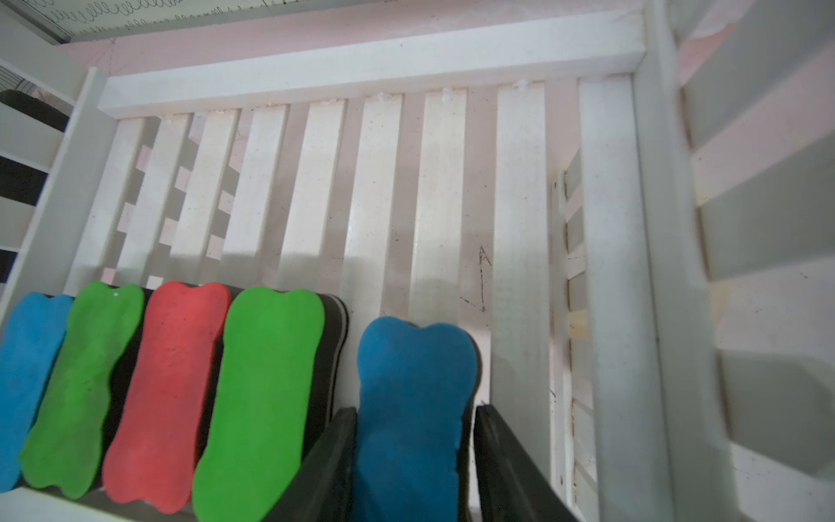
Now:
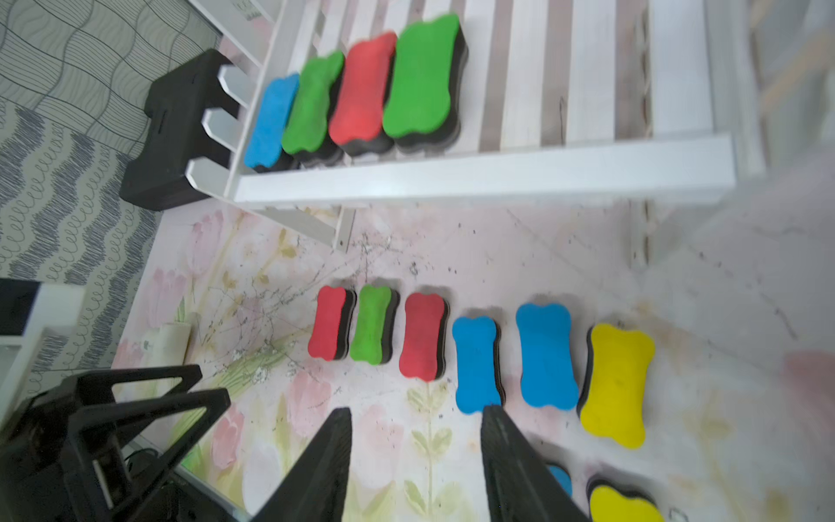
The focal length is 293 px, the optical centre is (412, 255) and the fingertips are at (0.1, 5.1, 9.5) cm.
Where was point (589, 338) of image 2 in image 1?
out of view
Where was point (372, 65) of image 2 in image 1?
[185, 349]
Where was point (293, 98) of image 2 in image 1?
[54, 361]
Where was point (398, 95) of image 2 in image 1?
[220, 444]
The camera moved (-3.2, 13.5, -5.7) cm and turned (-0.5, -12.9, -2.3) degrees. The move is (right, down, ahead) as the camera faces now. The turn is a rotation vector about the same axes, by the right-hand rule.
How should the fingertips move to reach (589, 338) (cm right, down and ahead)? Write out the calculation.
In image 1: out of view, so can't triangulate
Depth ≈ 21.3 cm
Right of the camera ≈ 12.9 cm
Down from the camera ≈ 5.6 cm
Offset = (right, down, depth) − fingertips = (12.9, 5.6, 21.3) − (0.1, 5.1, 9.5) = (12.8, 0.5, 11.8) cm
Between the fingers? no
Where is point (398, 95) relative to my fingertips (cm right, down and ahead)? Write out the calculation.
In image 1: (220, 444)
Lens distortion: small
With the camera's turn undone = (220, 444) rotated by (0.5, 12.9, 2.3) degrees = (298, 414)
Shift in y = 414 − 95 = 319 px
Pixels from centre = 414 − 255 = 159 px
Depth = (focal length × move down − pixels from centre × move ahead) / shift = (293 × 13.5 − 159 × (-5.7)) / 319 = (3955.5 − (-906.3)) / 319 = 4861.8 / 319 = 15.2 cm
Right of the camera ≈ -0.8 cm
Down from the camera ≈ -7.7 cm
Offset = (right, down, depth) − fingertips = (-0.8, -7.7, 15.2) − (0.1, 5.1, 9.5) = (-0.9, -12.8, 5.7) cm
Between the fingers? no
